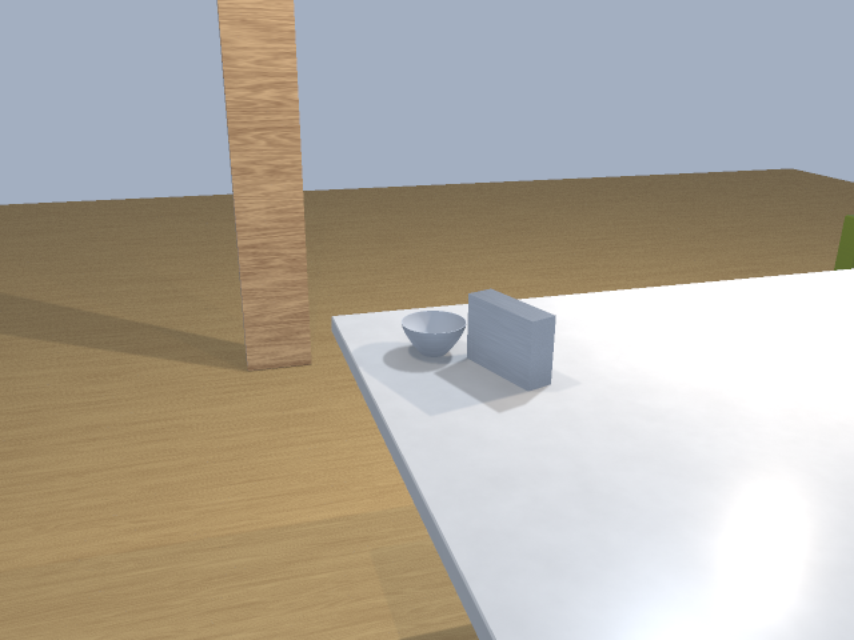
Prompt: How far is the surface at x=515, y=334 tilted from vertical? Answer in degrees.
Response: Approx. 0°

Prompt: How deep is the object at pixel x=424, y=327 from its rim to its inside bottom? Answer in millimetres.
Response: Approx. 45 mm

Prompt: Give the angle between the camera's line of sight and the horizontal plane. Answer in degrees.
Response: Approx. 21°

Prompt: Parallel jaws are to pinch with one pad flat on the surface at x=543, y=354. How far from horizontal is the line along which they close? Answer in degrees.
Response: Approx. 0°

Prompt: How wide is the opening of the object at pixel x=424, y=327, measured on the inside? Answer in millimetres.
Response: Approx. 94 mm

